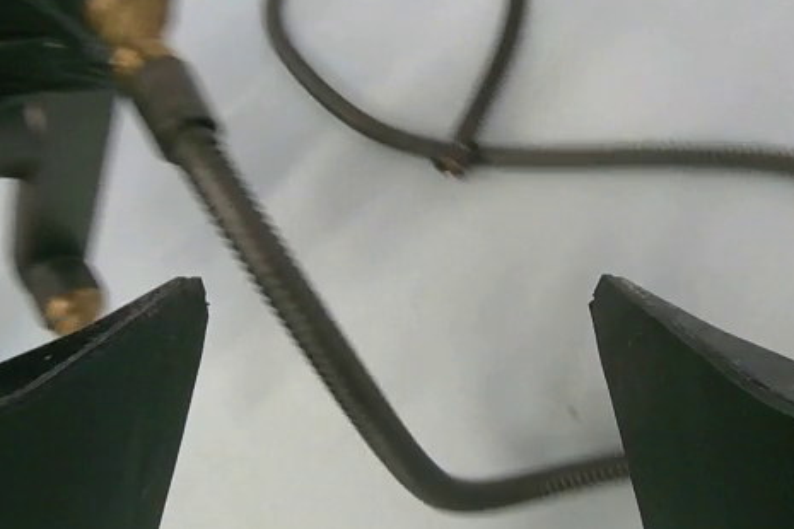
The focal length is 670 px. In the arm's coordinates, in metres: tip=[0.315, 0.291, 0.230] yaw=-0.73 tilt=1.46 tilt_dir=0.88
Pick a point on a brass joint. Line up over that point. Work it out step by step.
Brass joint: at (125, 5)
Going straight down, the gripper lands at: (545, 471)
Offset right in the image: about -0.081 m
Offset up in the image: about 0.099 m
Image right, in the arm's axes = (cos(yaw), sin(yaw)) = (cos(-0.73), sin(-0.73)) = (0.745, -0.667)
Image up, in the arm's axes = (-sin(yaw), cos(yaw)) = (0.667, 0.745)
Move = offset right * image right + offset up * image up = -0.081 * (0.745, -0.667) + 0.099 * (0.667, 0.745) = (0.006, 0.128) m
Goal = tip + move = (0.315, 0.291) + (0.006, 0.128) = (0.321, 0.419) m
Length of the move = sqrt(0.006^2 + 0.128^2) = 0.128 m
Lined up already (within 0.02 m)? 0.128 >= 0.02, so no
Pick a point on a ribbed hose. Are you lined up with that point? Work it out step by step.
Ribbed hose: at (238, 215)
Going straight down, the gripper lands at: (545, 471)
Offset right in the image: about -0.049 m
Offset up in the image: about 0.034 m
Image right, in the arm's axes = (cos(yaw), sin(yaw)) = (cos(-0.73), sin(-0.73)) = (0.745, -0.667)
Image up, in the arm's axes = (-sin(yaw), cos(yaw)) = (0.667, 0.745)
Move = offset right * image right + offset up * image up = -0.049 * (0.745, -0.667) + 0.034 * (0.667, 0.745) = (-0.014, 0.058) m
Goal = tip + move = (0.315, 0.291) + (-0.014, 0.058) = (0.301, 0.349) m
Length of the move = sqrt((-0.014)^2 + 0.058^2) = 0.060 m
Lined up (within 0.02 m)? 0.060 >= 0.02, so no
